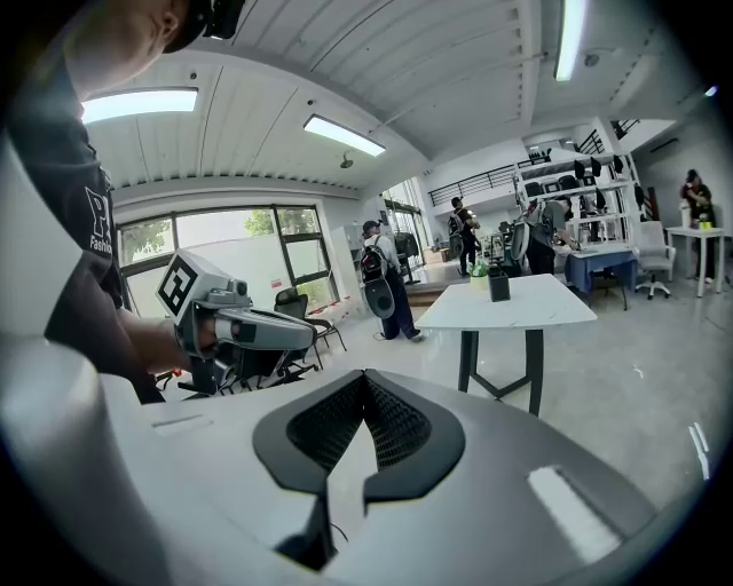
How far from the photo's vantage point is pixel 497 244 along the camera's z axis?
4.752 m

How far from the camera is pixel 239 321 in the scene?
147 mm

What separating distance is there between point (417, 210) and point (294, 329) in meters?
6.623

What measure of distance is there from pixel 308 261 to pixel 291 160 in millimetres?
1869

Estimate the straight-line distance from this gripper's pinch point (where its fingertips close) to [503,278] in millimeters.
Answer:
856

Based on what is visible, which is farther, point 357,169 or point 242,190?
point 357,169

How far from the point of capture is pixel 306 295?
192.3cm

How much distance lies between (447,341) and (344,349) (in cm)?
135.3

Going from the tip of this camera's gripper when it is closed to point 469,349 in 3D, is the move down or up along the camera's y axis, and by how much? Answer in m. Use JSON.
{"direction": "down", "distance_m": 0.260}

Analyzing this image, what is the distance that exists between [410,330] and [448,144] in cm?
333.5

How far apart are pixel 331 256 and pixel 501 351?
3.294m

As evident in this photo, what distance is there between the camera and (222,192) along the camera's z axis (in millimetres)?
1966

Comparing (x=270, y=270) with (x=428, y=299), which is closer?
(x=270, y=270)

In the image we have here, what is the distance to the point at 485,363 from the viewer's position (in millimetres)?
1258

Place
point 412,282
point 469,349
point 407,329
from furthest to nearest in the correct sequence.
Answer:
point 412,282, point 407,329, point 469,349

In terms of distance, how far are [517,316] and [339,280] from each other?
3345 mm

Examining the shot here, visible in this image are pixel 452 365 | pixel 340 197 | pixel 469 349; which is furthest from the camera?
pixel 340 197

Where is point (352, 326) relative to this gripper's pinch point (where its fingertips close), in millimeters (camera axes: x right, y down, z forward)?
(-267, 677, 2976)

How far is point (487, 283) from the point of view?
91.8 cm

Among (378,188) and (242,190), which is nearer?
(242,190)

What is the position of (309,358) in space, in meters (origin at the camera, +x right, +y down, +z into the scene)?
(-0.800, 1.005, 2.232)

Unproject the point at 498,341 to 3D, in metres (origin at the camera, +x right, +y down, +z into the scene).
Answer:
(1.338, 0.559, 1.461)

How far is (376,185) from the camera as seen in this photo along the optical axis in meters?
3.724

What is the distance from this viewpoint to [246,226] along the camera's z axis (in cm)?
254.8

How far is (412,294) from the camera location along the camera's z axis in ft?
11.799

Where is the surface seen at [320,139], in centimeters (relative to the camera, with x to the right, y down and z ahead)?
(-64.3, -202.1, 188.3)

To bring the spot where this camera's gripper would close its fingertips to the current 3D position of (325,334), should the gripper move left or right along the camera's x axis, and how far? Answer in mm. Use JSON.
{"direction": "left", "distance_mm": 508}
